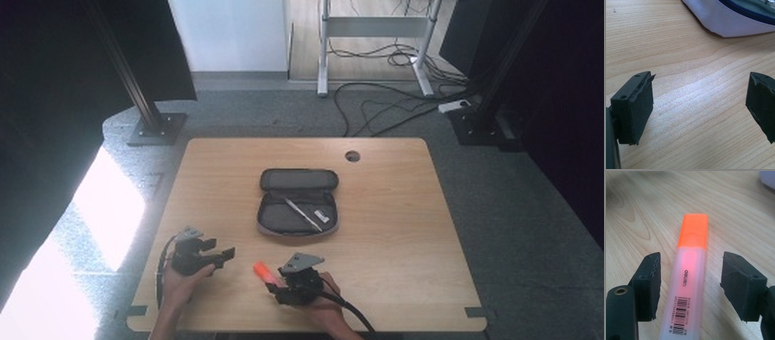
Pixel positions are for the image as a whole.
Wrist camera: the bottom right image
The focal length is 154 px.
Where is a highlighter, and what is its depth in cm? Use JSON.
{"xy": [690, 269], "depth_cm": 11.4}
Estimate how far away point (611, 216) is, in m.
0.19
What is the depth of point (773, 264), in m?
0.12
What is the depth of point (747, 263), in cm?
8.2
